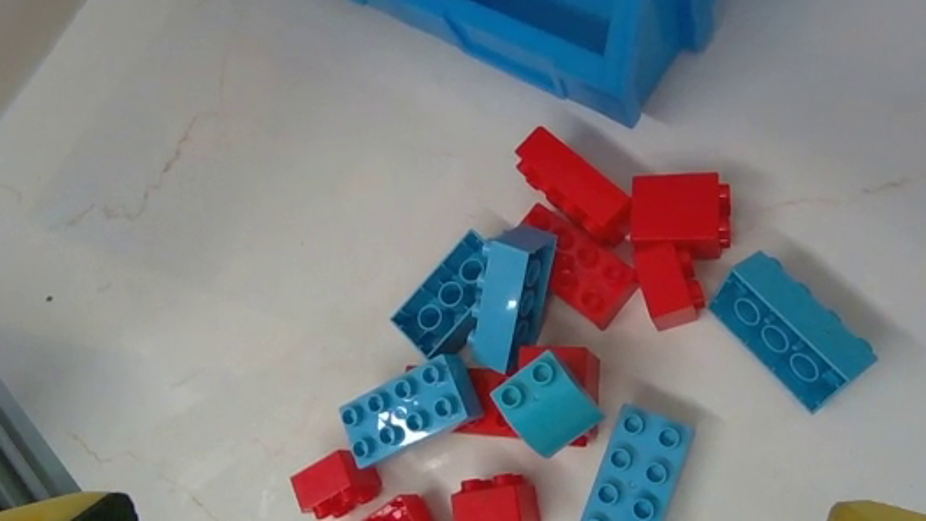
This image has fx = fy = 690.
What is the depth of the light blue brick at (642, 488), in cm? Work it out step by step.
Actual size: about 3.1 cm
Edges: (599, 473), (670, 499)
Apparent size = sqrt((670 - 599)^2 + (499 - 473)^2) = 76 px
Distance = focal length * actual size / apparent size = 690 * 3.1 / 76 = 28.1 cm
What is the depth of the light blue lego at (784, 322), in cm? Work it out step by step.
Actual size: about 6.2 cm
Edges: (733, 270), (846, 384)
Apparent size = sqrt((846 - 733)^2 + (384 - 270)^2) = 161 px
Distance = focal length * actual size / apparent size = 690 * 6.2 / 161 = 26.6 cm
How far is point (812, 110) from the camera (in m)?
0.33
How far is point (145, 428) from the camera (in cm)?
42.9
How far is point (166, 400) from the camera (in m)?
0.43
